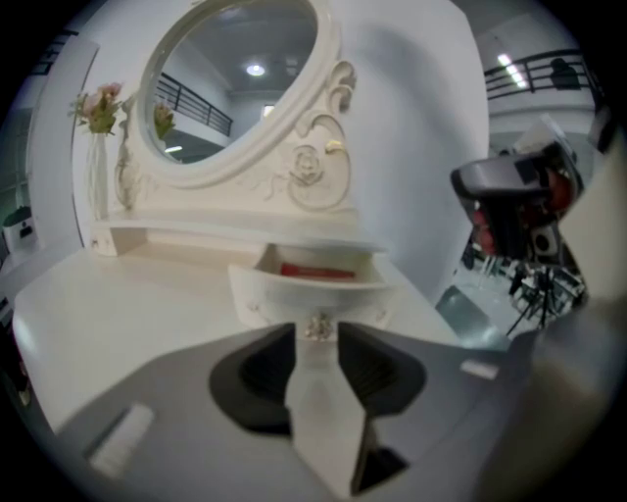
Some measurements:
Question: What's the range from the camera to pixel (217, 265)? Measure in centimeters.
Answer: From where the picture was taken, pixel (217, 265) is about 24.0 cm away.

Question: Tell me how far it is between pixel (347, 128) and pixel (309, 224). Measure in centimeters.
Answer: Measured in 3D, the distance from pixel (347, 128) to pixel (309, 224) is 22.2 cm.

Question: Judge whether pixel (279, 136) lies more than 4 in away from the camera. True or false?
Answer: True

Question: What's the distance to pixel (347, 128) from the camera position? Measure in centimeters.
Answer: Along the camera's viewing axis, pixel (347, 128) is 25.1 cm out.

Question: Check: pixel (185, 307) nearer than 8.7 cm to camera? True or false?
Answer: False

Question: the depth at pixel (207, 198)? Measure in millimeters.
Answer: The range from the camera to pixel (207, 198) is 261 mm.

